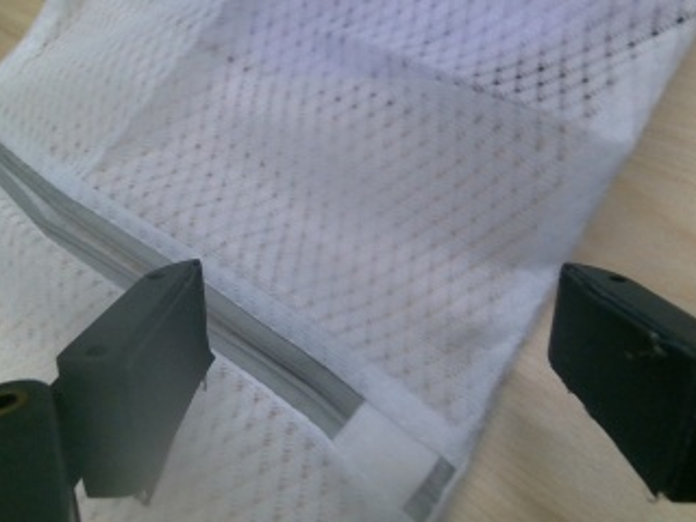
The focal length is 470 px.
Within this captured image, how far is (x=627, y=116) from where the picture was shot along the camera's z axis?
0.151m

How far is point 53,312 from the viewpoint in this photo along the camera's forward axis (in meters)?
0.166

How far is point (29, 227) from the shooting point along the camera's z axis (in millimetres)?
183

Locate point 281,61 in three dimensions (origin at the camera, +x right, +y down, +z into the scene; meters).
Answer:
(-0.026, -0.079, 0.188)

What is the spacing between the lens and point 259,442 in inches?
5.29

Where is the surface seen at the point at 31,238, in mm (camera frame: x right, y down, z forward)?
(-123, -9, 179)

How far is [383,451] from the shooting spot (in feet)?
0.428

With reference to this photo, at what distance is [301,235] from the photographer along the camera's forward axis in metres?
0.162

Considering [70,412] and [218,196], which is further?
[218,196]

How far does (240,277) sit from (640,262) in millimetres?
125

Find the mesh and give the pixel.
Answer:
(366, 164)

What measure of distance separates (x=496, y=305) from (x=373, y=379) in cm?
4.3

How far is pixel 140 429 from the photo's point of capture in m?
0.069

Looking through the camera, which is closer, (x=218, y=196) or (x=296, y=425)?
(x=296, y=425)

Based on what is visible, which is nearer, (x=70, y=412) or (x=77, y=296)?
(x=70, y=412)

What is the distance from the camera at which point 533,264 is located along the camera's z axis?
0.145m

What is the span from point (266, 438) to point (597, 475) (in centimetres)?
8.8

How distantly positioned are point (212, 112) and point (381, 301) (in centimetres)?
10.7
